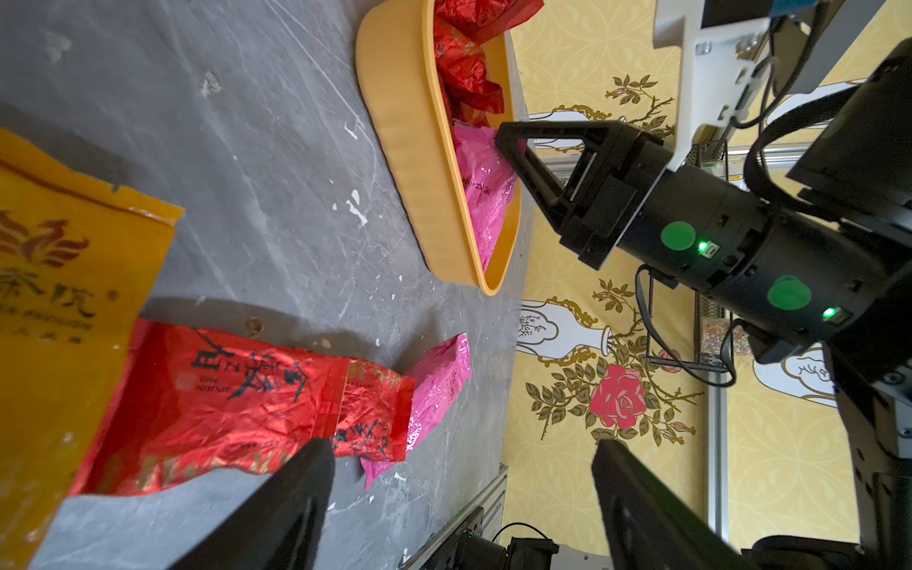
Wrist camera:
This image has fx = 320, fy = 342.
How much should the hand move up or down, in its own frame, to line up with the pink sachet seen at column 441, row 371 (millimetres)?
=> You'd move 107 millimetres down.
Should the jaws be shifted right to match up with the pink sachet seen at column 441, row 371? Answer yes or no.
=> no
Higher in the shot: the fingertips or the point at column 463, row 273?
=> The point at column 463, row 273 is higher in the shot.
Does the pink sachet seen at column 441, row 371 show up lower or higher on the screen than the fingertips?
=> In the image, the pink sachet seen at column 441, row 371 appears higher than the fingertips.
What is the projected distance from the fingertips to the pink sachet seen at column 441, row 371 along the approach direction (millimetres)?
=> About 152 millimetres, forward only.
